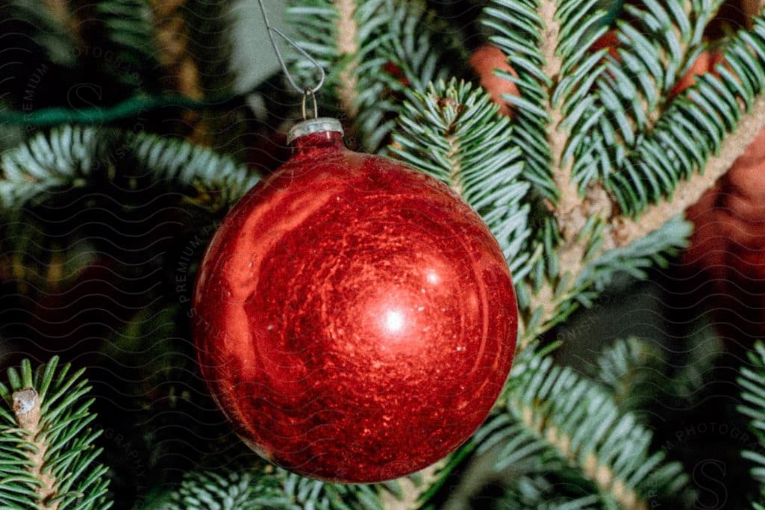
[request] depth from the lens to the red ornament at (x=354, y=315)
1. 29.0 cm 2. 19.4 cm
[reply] 2
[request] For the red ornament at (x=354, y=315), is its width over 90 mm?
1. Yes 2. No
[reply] 2
